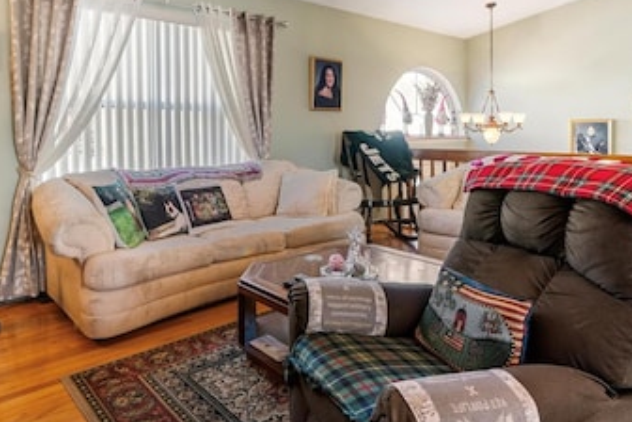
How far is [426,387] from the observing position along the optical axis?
1.04 metres

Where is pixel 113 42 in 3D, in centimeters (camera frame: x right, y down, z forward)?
(-152, -129, 353)

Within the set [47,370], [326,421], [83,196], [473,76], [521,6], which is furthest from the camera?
[473,76]

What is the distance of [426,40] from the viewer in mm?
6041

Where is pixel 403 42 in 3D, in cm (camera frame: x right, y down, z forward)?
(113, -217, 576)

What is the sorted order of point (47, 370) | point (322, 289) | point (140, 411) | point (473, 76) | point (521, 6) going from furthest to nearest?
point (473, 76), point (521, 6), point (47, 370), point (140, 411), point (322, 289)

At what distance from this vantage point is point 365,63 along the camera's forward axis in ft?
17.6

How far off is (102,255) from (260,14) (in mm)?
2695

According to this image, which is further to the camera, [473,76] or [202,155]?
[473,76]

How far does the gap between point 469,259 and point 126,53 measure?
3188 mm

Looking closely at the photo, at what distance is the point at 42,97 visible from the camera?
3.31 metres

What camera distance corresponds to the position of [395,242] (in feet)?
16.3

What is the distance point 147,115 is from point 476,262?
3.10m

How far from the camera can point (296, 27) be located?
4642 mm

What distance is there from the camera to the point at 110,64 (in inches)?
139

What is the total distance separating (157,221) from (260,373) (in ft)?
4.45

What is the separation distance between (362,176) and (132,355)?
3.11 meters

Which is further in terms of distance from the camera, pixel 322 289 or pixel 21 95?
pixel 21 95

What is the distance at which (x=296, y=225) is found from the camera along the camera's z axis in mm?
3716

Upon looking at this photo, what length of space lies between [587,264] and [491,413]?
570 mm

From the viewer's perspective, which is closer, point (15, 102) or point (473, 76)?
point (15, 102)

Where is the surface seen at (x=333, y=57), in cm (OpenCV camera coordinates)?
(21, -170, 501)

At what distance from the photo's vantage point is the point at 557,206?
57.2 inches
